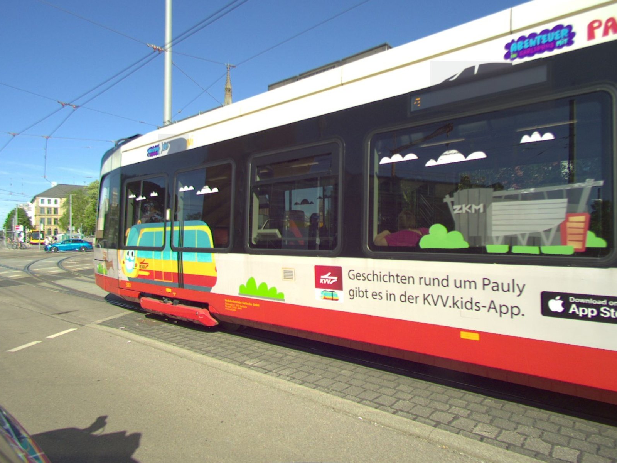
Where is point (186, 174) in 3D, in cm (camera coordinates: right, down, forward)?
(-185, -85, 584)

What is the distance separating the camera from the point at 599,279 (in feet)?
8.73

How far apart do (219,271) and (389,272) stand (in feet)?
8.57

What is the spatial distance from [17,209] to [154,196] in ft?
258

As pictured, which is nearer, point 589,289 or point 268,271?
point 589,289

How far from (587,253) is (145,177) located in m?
6.36

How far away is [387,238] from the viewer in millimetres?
3667

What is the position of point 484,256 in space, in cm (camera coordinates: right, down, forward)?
(144, 20, 314)

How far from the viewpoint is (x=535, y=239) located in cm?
294

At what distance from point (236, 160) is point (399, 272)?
111 inches

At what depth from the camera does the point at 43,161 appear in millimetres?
25798

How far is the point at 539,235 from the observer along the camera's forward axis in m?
2.91

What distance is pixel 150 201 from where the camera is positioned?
7336 millimetres

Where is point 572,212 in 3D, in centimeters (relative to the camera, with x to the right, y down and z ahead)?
(193, -13, 281)

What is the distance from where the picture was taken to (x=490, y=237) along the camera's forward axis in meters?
3.12

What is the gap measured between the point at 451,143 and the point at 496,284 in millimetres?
1215

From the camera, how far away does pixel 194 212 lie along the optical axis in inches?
235

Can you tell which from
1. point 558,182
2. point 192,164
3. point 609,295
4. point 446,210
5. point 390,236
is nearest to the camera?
point 609,295

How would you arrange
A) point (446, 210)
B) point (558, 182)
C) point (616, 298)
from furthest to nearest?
point (446, 210) → point (558, 182) → point (616, 298)

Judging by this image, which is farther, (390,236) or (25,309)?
(25,309)

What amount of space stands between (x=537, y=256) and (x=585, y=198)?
0.49 metres

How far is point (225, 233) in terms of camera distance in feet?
17.3

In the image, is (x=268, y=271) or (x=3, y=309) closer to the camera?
(x=268, y=271)
